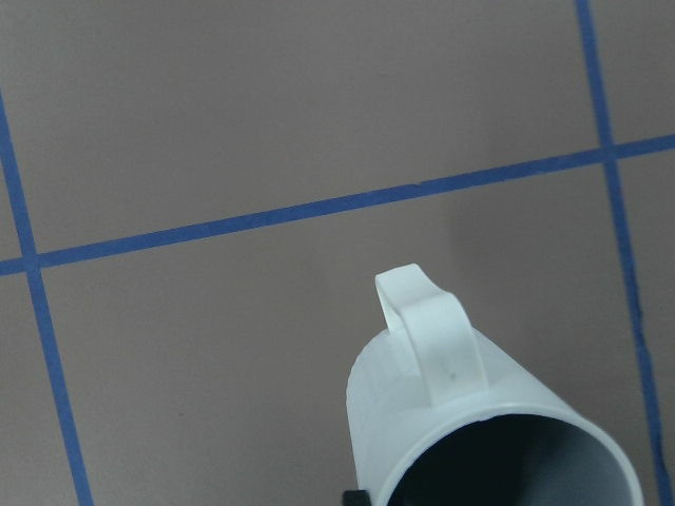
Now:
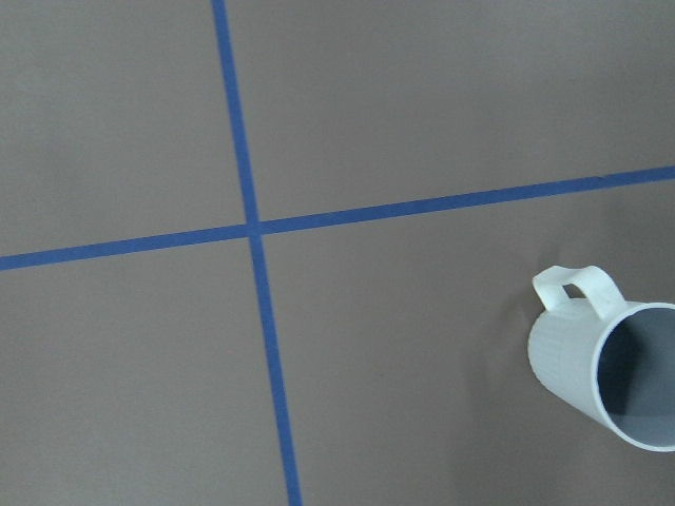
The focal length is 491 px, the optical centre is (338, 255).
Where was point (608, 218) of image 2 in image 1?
[426, 231]
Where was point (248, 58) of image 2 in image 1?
[12, 70]
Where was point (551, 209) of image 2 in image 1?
[361, 224]
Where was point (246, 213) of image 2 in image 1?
[21, 245]
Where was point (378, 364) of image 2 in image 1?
[177, 403]
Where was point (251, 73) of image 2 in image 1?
[16, 87]
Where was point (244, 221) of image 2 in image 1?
[19, 255]
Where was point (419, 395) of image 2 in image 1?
[224, 434]
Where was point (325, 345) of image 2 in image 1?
[118, 385]
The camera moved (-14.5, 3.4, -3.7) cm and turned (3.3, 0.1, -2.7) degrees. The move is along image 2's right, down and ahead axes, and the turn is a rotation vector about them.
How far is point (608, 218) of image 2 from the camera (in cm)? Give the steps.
Same point in image 1: (426, 231)
Lens distortion: small
Corrected for the turn = (426, 231) rotated by (-3.3, -0.1, 2.7) degrees = (425, 263)
Disparity in x = 425 - 608 = -183 px
Pixels from centre = 425 - 338 = 87 px
Depth = (focal length * move right - pixels from centre * move ahead) / disparity = (491 * (-14.5) - 87 * (-3.7)) / (-183) = (-7119.5 - (-321.9)) / (-183) = -6797.6 / (-183) = 37.1 cm
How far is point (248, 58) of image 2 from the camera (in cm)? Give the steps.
Same point in image 1: (12, 70)
Lens distortion: small
Corrected for the turn = (12, 70) rotated by (-3.3, -0.1, 2.7) degrees = (26, 87)
Disparity in x = 26 - 248 = -222 px
Pixels from centre = 26 - 338 = -312 px
Depth = (focal length * move right - pixels from centre * move ahead) / disparity = (491 * (-14.5) - (-312) * (-3.7)) / (-222) = (-7119.5 - 1154.4) / (-222) = -8273.9 / (-222) = 37.3 cm
